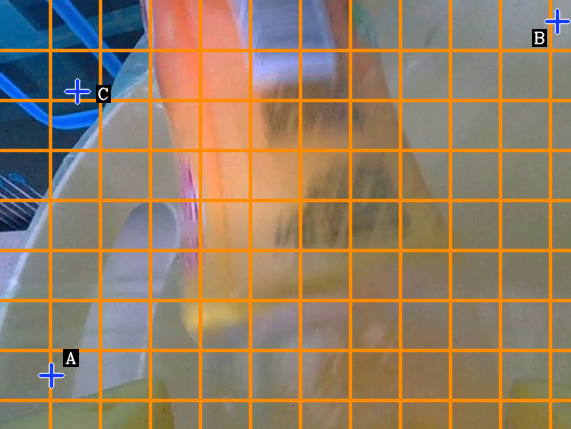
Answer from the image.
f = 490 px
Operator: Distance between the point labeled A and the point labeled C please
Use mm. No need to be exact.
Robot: 358 millimeters
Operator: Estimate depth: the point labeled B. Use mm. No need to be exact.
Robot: I'd say 173 millimeters.
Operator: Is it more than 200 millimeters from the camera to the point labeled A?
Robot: no
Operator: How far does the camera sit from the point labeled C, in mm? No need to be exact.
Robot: 438 millimeters from the camera.
